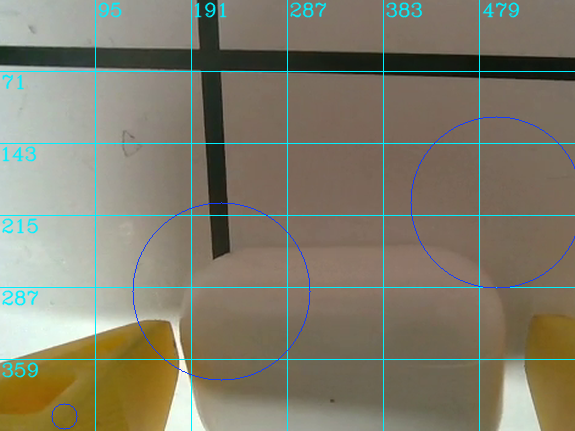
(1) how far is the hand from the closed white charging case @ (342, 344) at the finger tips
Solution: 10 mm.
